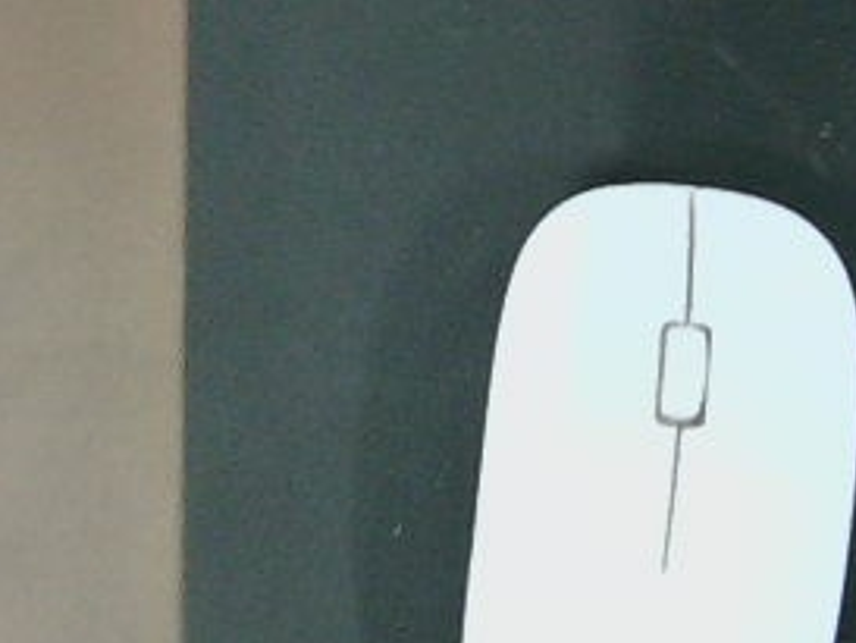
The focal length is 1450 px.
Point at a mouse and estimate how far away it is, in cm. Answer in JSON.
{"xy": [666, 484], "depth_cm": 21.7}
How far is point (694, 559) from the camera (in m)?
0.220
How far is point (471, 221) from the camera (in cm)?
23.1
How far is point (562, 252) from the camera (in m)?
0.217
